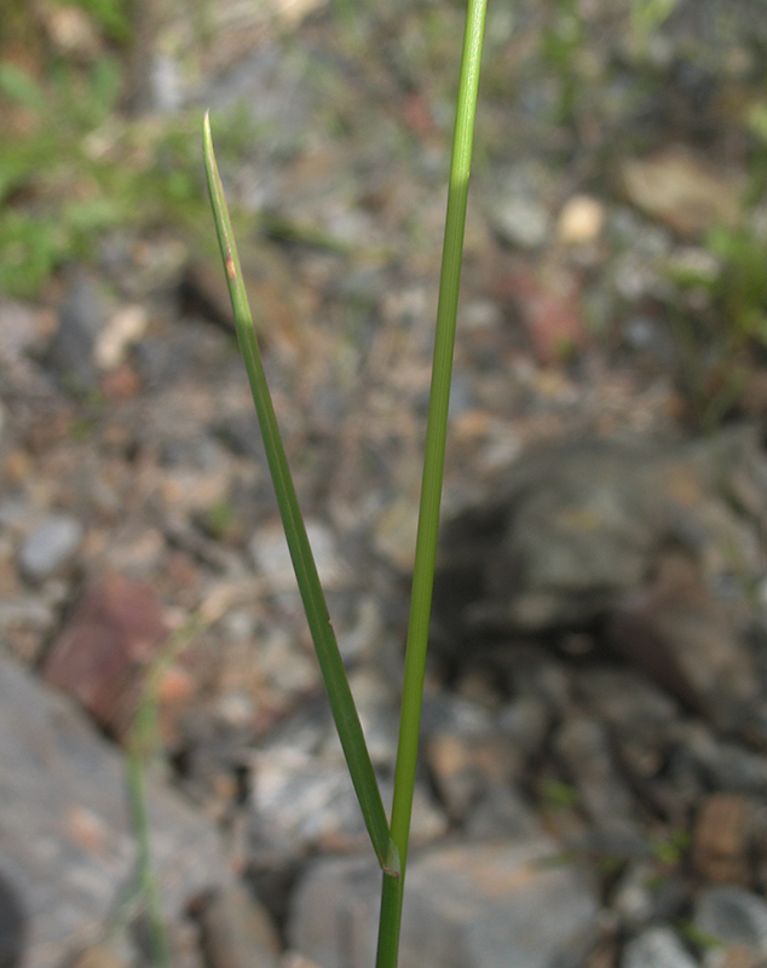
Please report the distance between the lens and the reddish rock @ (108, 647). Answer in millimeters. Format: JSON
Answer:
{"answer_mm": 388}
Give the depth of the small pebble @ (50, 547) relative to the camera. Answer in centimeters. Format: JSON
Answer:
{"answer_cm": 42.6}
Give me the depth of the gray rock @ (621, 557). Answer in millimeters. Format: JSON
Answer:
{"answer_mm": 376}
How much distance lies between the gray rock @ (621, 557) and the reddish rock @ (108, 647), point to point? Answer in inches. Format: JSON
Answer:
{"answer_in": 6.3}
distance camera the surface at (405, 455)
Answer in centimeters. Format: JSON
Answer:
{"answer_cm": 45.0}
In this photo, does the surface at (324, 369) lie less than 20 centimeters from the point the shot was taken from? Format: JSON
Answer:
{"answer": false}
